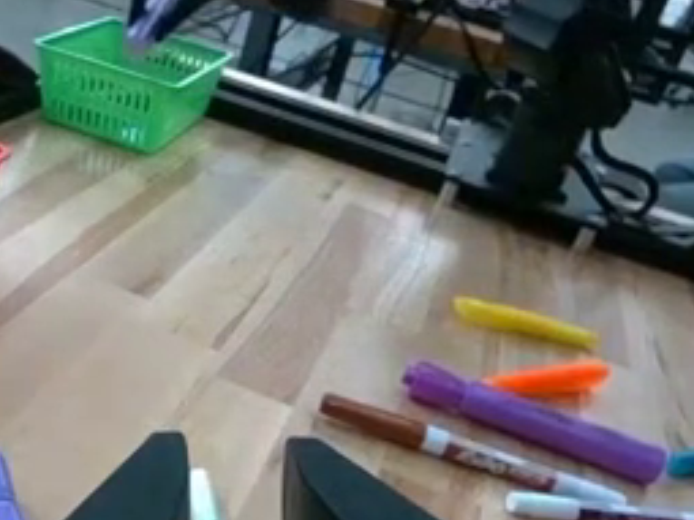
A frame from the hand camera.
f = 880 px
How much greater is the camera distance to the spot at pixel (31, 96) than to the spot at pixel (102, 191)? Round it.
The spot at pixel (31, 96) is 10 centimeters farther back.

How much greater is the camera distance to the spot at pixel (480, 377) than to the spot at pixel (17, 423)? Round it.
The spot at pixel (480, 377) is 17 centimeters farther back.

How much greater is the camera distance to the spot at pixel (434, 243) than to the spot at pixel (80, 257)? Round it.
The spot at pixel (434, 243) is 19 centimeters farther back.

